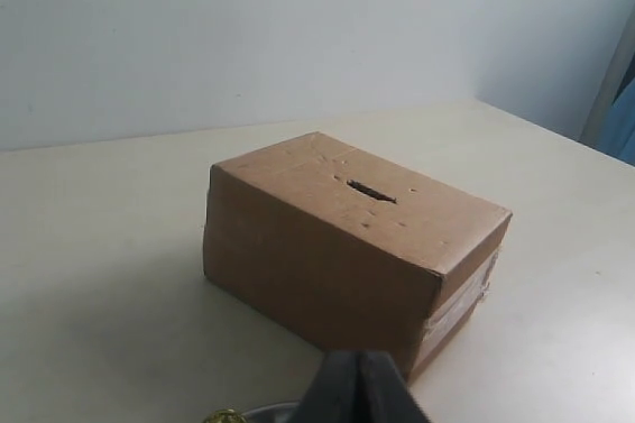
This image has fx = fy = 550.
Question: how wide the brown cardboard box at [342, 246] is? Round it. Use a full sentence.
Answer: The estimated width of the brown cardboard box at [342, 246] is 22 centimeters.

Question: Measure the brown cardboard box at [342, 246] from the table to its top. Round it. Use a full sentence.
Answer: The brown cardboard box at [342, 246] stands 11 centimeters high.

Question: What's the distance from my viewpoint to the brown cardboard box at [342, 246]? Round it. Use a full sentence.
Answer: From the viewpoint of this photo, the brown cardboard box at [342, 246] is 36 centimeters away.

